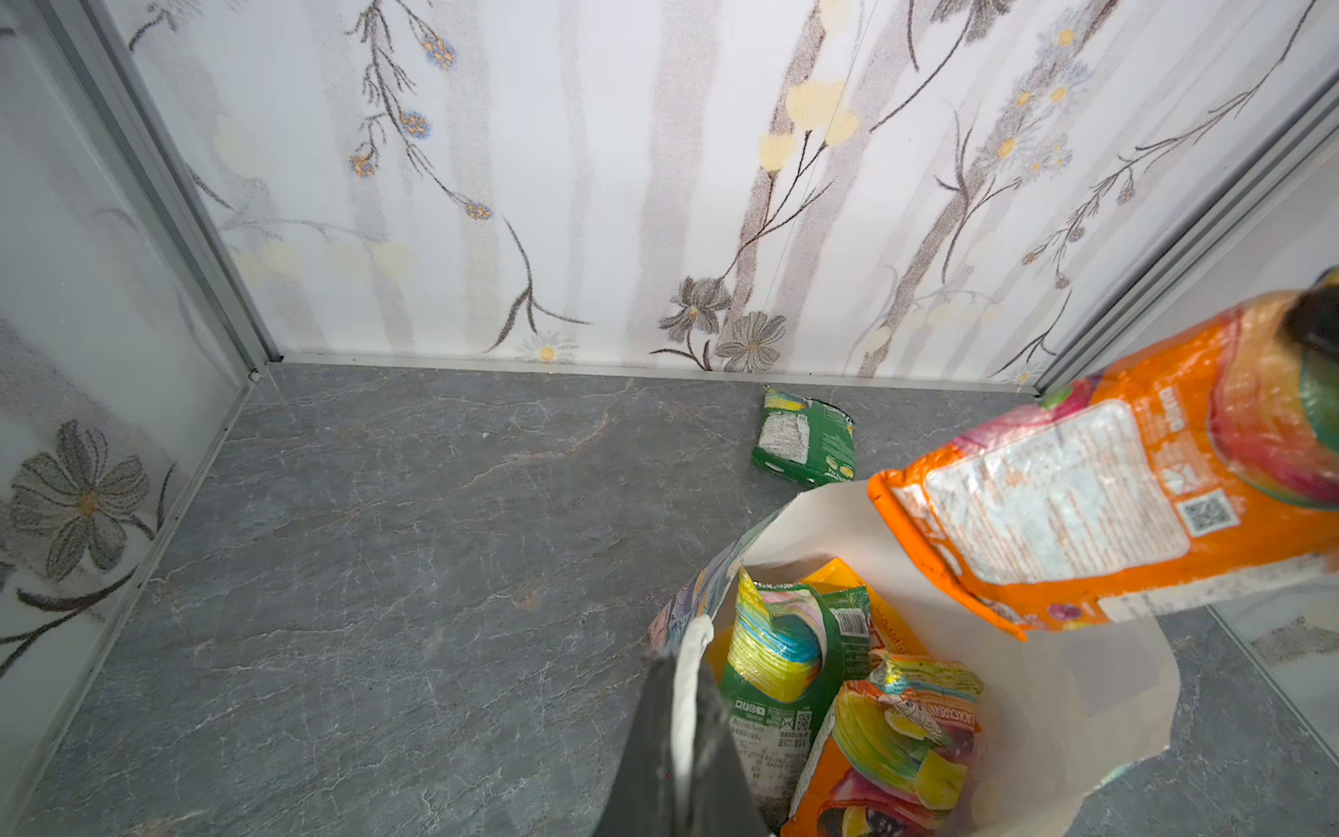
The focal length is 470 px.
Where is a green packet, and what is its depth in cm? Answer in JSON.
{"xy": [806, 440], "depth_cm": 56.0}
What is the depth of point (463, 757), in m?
0.335
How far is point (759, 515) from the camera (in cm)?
52.4
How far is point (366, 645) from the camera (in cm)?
36.3
